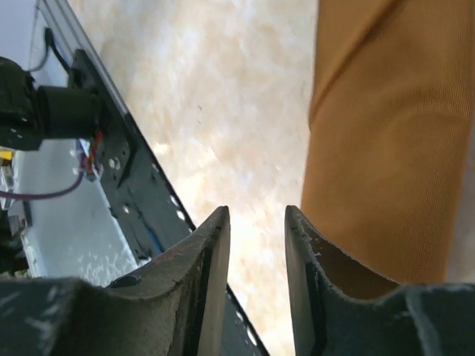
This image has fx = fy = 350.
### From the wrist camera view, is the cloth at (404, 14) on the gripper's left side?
nope

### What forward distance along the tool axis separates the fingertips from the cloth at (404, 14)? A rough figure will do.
8cm

